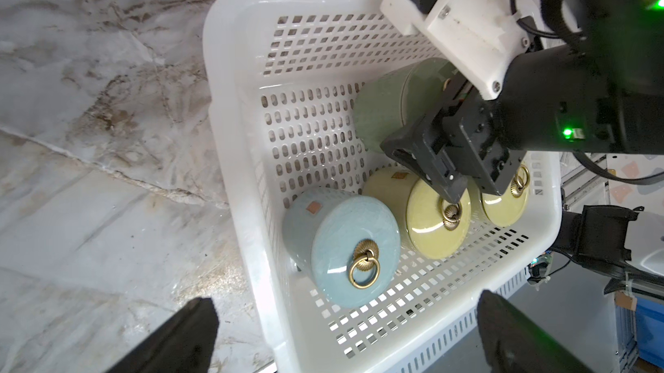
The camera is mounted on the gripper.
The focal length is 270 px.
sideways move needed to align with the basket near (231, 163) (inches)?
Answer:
Approximately 2.6 in left.
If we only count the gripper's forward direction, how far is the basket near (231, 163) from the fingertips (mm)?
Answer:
74 mm more.
